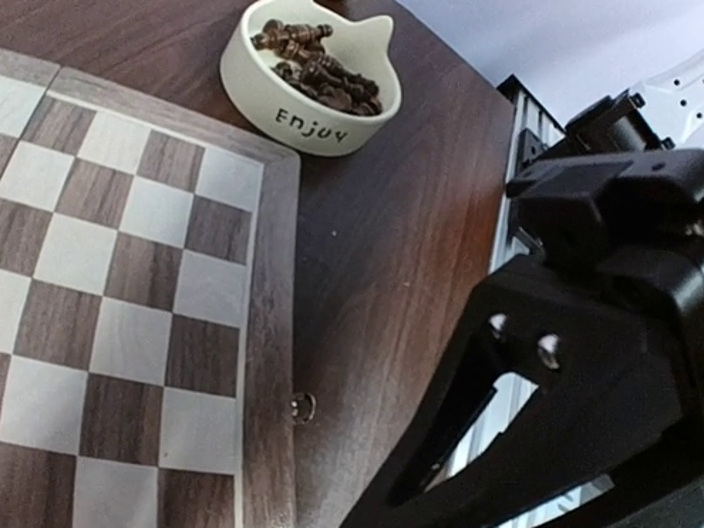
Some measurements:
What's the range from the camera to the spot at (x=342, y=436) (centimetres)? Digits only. 22.5
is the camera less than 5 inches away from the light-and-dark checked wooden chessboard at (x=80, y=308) no
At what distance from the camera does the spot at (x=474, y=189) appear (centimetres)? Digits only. 40.6
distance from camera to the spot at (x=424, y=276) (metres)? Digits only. 0.315
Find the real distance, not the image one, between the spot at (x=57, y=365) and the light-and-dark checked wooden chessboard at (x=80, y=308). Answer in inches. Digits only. 0.9
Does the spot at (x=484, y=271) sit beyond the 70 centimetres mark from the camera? no
